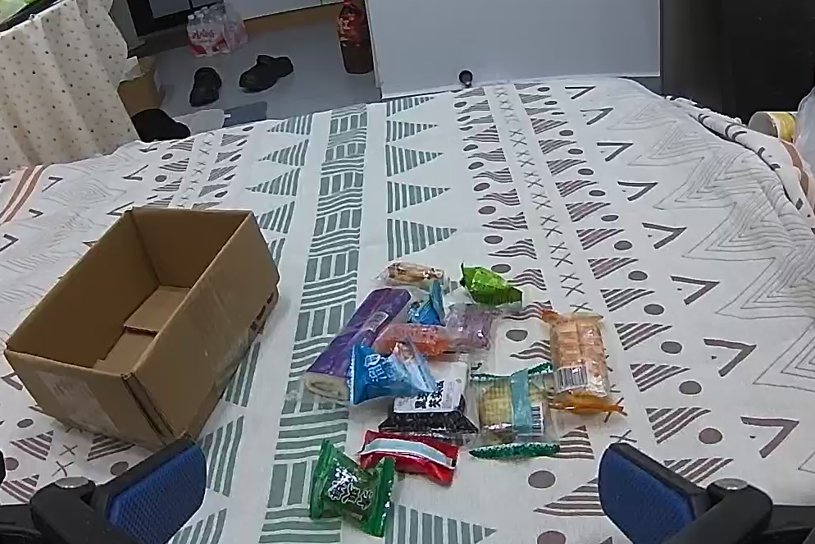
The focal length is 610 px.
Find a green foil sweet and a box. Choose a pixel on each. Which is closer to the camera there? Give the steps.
Green foil sweet: at (343, 489), depth ≈ 37.8 cm
Box: at (184, 333), depth ≈ 42.9 cm
Depths: 37.8 < 42.9
Closer: green foil sweet
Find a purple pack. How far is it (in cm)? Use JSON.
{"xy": [330, 371], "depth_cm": 45.7}
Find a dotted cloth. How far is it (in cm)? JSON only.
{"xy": [34, 97], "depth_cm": 98.3}
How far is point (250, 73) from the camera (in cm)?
216.3
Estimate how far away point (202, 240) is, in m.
0.553
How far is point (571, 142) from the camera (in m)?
0.708
